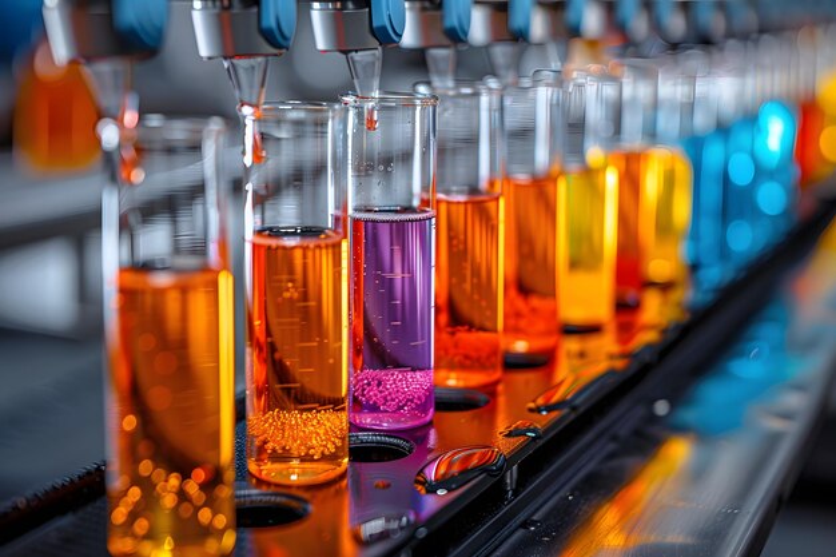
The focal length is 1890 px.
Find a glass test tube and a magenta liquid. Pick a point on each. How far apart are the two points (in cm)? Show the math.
Glass test tube: at (295, 294), depth ~ 36.5 cm
Magenta liquid: at (393, 318), depth ~ 40.0 cm
Difference across the image ~ 1.9 cm
Depth difference = 40.0 - 36.5 = 3.5 cm
Distance = sqrt(difference across the image**2 + depth difference**2) = sqrt(1.9**2 + 3.5**2) = 4.0 cm
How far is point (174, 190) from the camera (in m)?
0.326
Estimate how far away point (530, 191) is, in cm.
46.3
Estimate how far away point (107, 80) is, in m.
0.334
